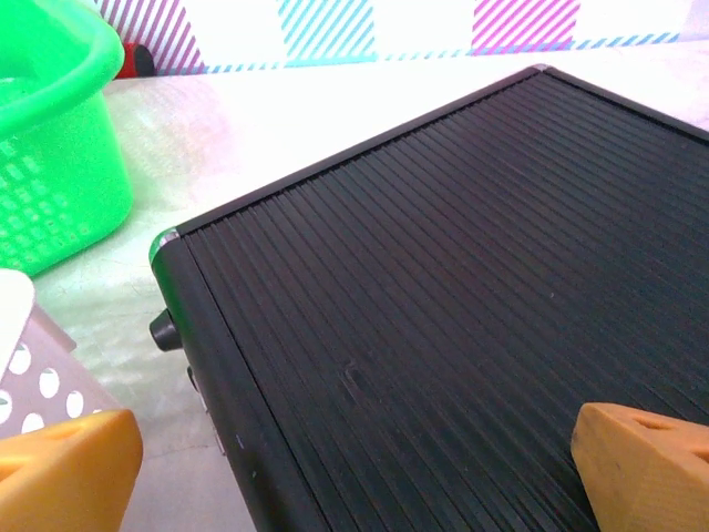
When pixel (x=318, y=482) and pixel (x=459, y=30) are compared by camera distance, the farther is pixel (x=459, y=30).
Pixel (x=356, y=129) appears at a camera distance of 0.308 meters.
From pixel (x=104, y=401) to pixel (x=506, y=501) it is 0.146 meters.
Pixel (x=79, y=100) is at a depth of 0.186 meters.
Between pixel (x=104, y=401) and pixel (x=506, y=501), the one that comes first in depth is pixel (x=506, y=501).
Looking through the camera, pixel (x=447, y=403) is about 0.106 meters away.
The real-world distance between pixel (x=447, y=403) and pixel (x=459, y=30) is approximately 0.385 meters.
